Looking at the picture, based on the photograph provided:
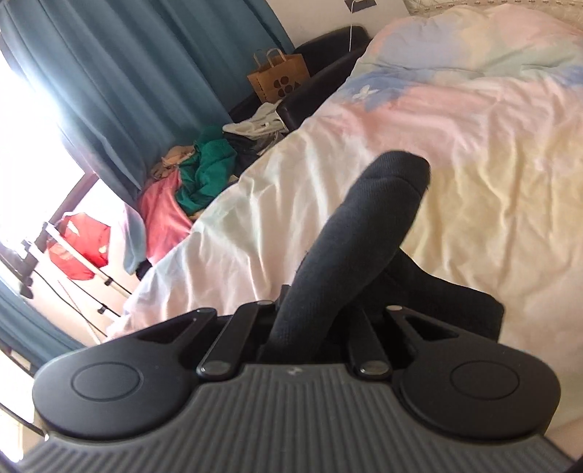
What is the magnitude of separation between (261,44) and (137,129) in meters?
0.92

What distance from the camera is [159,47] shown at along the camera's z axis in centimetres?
111.3

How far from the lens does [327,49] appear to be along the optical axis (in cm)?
123.9

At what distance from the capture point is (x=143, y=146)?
1.22 m

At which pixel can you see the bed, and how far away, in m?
(473, 152), 0.319 m

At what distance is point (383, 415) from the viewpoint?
4.1 cm

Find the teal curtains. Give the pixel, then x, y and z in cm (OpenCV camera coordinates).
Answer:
[127, 72], at (-89.9, -81.3, 106.3)

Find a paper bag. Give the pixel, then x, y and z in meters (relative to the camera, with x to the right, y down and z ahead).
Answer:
[278, 78], at (-0.099, -0.790, 1.305)

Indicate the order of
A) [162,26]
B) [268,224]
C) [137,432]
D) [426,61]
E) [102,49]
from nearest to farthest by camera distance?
[137,432], [268,224], [426,61], [102,49], [162,26]

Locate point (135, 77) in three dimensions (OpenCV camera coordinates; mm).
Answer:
(-869, -794, 1106)

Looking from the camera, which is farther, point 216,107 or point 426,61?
point 216,107

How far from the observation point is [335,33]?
3.936 ft

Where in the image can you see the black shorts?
[364, 233]

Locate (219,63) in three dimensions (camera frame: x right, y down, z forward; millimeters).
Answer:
(-453, -949, 1340)

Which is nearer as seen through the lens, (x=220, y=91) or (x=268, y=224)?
(x=268, y=224)

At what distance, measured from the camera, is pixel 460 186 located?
306 mm

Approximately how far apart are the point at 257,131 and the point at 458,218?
3.223 ft

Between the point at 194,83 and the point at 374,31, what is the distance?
39.47 inches

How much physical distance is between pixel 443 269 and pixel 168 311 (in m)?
0.39

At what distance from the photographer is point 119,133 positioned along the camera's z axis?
1.11m

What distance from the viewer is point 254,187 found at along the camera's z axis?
515 millimetres
